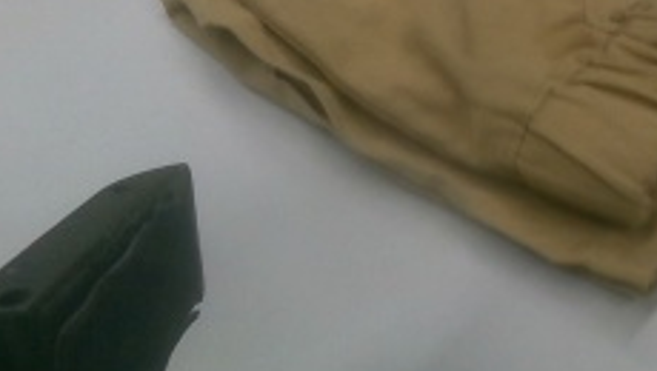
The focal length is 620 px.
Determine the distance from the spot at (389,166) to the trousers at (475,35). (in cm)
6

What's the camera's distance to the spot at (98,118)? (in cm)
24

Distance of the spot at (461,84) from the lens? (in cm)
19

